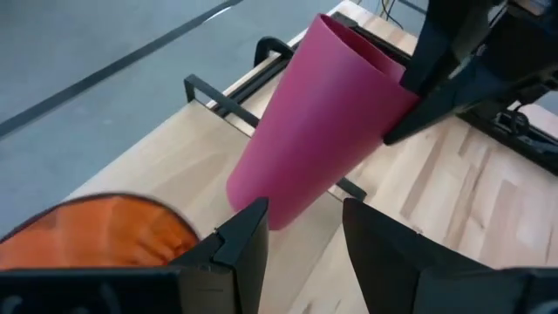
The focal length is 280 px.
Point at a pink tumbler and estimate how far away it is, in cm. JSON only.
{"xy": [340, 101], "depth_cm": 13.6}
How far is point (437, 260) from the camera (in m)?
0.060
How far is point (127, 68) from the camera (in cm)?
161.7
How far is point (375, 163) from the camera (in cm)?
48.3
